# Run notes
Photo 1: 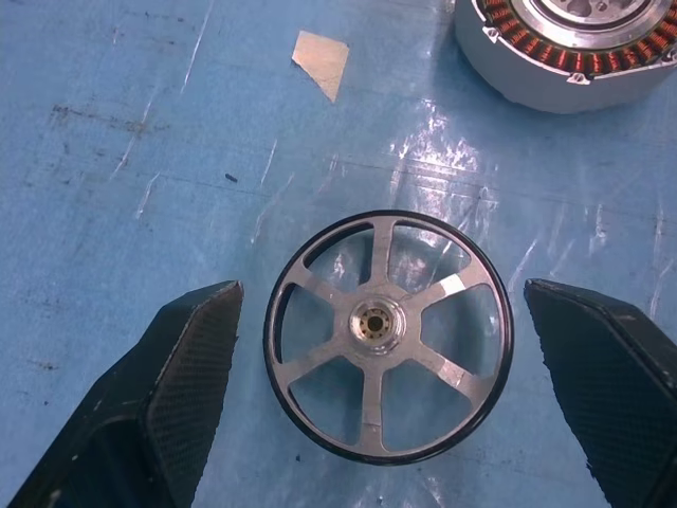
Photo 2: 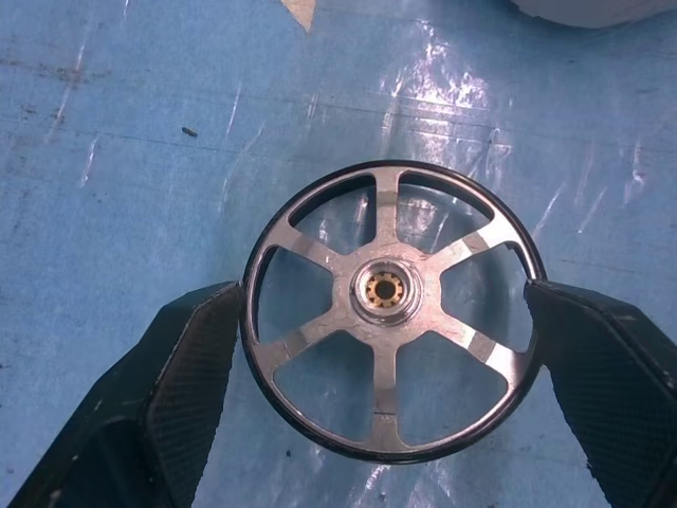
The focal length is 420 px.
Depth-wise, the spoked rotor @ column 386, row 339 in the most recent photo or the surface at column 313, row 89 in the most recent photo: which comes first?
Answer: Closer: the spoked rotor @ column 386, row 339 in the most recent photo
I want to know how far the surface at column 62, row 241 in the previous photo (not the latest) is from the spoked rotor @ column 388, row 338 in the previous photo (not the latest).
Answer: Around 14.5 cm, point to point.
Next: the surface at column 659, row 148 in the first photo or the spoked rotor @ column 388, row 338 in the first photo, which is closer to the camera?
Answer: That's the spoked rotor @ column 388, row 338 in the first photo.
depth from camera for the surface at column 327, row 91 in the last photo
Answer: Approximately 14.3 cm.
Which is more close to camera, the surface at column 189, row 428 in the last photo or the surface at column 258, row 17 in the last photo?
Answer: The surface at column 189, row 428 in the last photo.
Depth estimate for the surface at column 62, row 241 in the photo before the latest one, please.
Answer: Close to 17.7 cm.
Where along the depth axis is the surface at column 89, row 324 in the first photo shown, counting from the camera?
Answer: Looks like 17.0 cm.
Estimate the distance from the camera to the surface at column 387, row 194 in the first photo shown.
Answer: About 17.1 cm.
